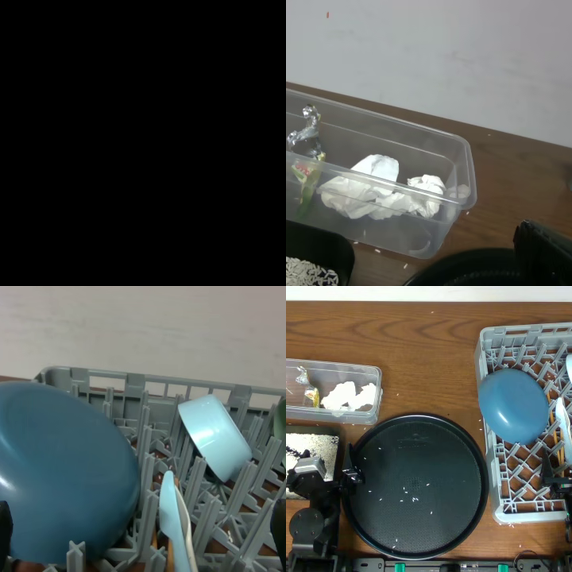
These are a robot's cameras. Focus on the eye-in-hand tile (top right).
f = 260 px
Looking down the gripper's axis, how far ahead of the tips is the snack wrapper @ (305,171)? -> 5.0 inches.
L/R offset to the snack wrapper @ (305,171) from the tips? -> Left by 3.1 inches.
